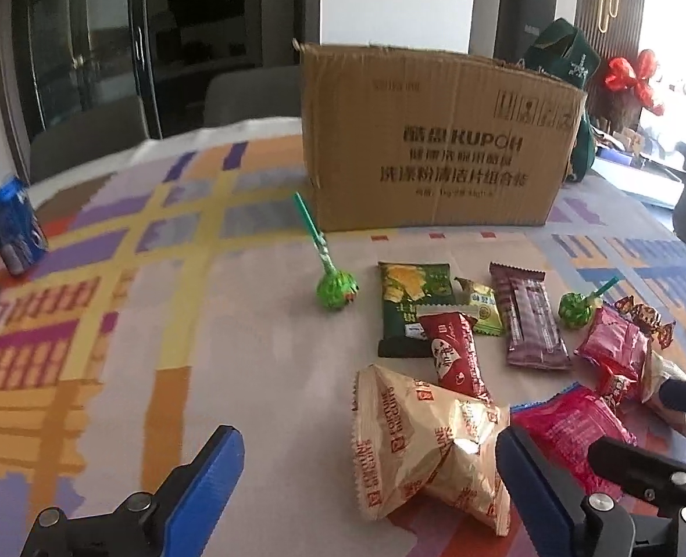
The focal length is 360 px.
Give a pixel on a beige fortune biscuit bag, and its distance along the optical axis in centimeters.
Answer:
(427, 444), 12.0 centimeters

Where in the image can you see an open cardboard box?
[436,139]

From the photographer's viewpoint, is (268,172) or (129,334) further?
(268,172)

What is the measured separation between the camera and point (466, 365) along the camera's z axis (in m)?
0.17

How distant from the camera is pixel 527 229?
318 mm

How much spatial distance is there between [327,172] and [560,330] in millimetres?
204

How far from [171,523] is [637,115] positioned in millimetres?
3174

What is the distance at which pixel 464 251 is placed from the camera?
28.2cm

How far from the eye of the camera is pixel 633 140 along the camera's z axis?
6.161ft

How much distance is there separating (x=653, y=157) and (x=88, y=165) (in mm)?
3536

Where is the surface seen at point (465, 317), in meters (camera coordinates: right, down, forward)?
(0.067, 0.020, 0.185)

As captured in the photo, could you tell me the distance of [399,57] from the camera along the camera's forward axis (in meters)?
0.21

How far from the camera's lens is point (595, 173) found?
1.616 feet

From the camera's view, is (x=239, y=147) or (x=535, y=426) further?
(x=239, y=147)

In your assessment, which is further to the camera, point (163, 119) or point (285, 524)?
point (163, 119)

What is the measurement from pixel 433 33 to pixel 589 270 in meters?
1.36

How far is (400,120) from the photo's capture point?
0.24 metres

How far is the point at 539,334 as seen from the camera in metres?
0.20

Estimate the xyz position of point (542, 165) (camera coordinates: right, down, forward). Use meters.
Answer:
(0.173, -0.107, 0.274)
